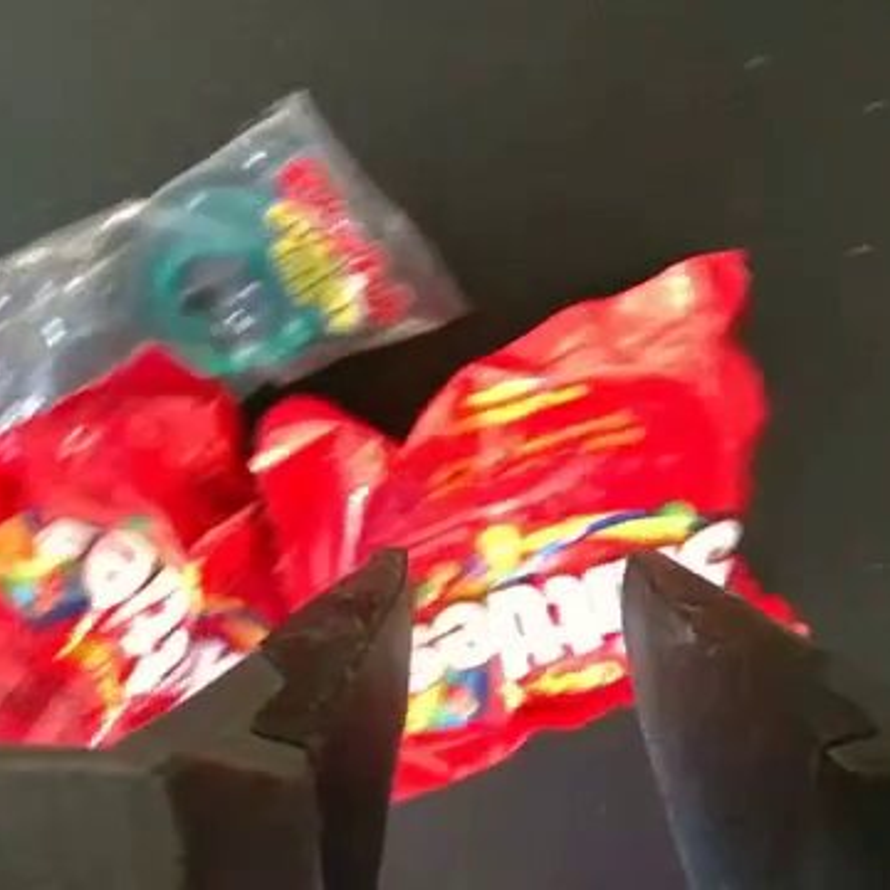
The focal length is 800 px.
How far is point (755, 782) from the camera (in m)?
0.07
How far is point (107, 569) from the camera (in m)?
0.11
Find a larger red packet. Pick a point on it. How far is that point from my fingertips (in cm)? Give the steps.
Where the fingertips would meet: pixel (527, 591), depth ≈ 11.0 cm
Larger red packet: pixel (572, 461), depth ≈ 10.7 cm
Forward = object depth - fingertip depth = 10.7 - 11.0 = -0.3 cm
Right of the fingertips ≈ 0.6 cm
Down from the fingertips ≈ -1.8 cm
Distance = √(forward² + right² + down²) = √((-0.3)² + 0.6² + (-1.8)²) = 1.9 cm
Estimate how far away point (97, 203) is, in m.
0.11
